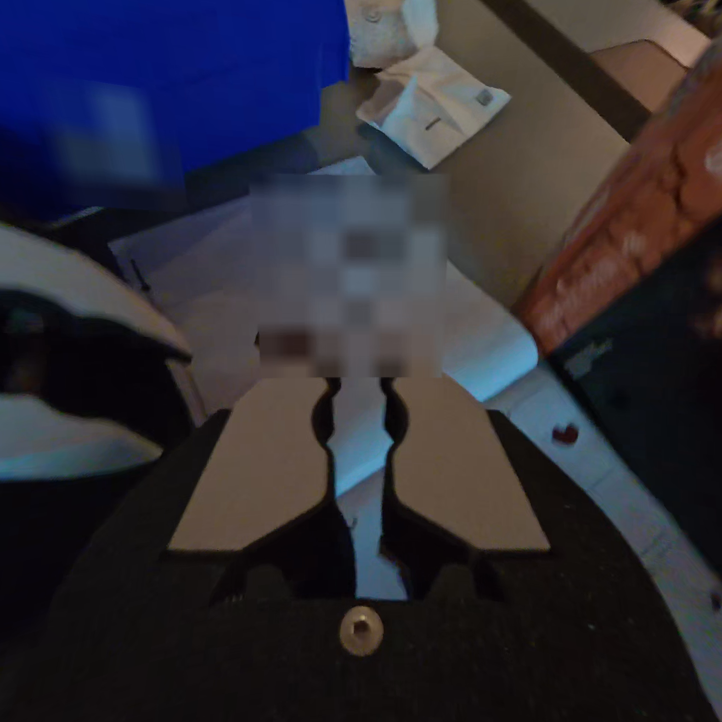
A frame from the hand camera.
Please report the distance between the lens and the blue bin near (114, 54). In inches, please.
7
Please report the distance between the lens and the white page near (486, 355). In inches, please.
8
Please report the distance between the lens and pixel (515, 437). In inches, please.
3
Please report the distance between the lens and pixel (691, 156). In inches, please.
5
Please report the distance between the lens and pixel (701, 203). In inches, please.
5
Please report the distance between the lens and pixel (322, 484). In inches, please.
3
